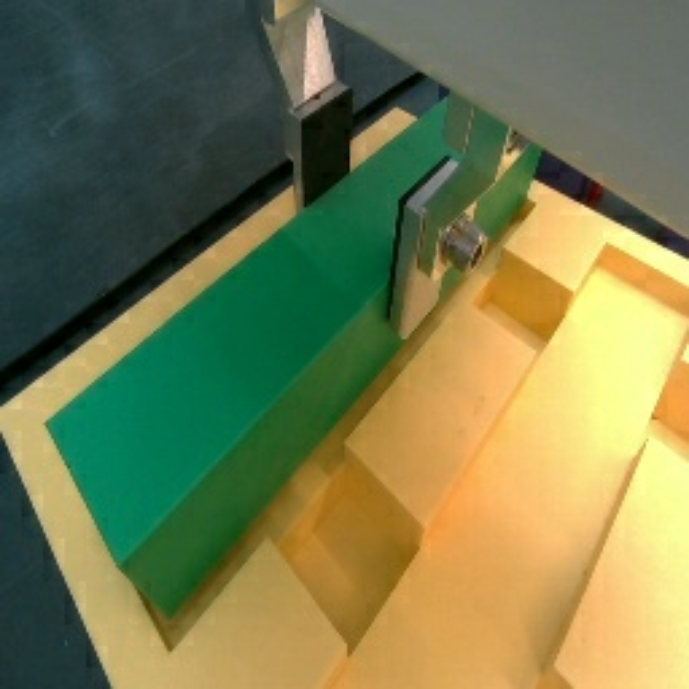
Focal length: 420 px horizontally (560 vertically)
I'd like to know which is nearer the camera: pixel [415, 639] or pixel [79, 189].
Pixel [415, 639].
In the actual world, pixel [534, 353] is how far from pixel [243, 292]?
Approx. 4.2 inches.
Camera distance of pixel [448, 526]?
Approx. 5.3 inches.
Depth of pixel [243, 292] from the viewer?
Approx. 4.8 inches.
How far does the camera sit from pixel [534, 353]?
Approx. 6.1 inches.
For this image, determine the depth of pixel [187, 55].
Approx. 10.9 inches.
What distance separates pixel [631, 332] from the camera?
Approx. 6.8 inches.
